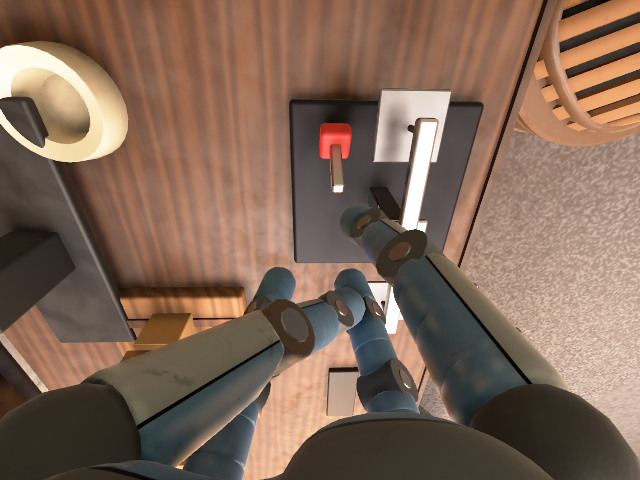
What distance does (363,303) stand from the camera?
0.159m

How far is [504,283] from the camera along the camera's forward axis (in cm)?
146.7

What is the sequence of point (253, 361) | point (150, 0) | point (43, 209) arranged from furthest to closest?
point (43, 209)
point (150, 0)
point (253, 361)

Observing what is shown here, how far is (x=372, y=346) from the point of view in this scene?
5.84 inches

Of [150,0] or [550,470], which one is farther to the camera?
[150,0]

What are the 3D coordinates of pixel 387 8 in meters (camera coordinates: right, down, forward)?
(0.067, -0.229, 0.287)

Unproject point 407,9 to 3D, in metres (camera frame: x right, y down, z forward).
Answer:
(0.087, -0.229, 0.288)

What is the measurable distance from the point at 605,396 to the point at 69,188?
10.127ft

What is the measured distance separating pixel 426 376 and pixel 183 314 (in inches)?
19.23

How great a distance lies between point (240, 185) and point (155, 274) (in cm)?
20.6

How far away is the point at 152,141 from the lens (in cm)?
34.4

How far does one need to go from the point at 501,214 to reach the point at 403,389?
1370 mm

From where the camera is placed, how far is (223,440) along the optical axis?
0.111 metres

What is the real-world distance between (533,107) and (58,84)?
99.4 centimetres

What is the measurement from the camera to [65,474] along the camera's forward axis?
3.8cm

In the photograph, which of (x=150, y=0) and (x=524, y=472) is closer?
(x=524, y=472)

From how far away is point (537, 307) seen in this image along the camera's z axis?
1562mm

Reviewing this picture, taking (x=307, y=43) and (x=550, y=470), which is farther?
(x=307, y=43)

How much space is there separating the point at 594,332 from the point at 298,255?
2123 mm

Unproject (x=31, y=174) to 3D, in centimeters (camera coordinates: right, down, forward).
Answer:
(-32.4, -7.3, 32.5)

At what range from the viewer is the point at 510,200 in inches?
48.36

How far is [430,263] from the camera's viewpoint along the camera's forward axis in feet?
0.286

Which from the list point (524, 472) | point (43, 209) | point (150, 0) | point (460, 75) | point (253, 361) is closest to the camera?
point (524, 472)
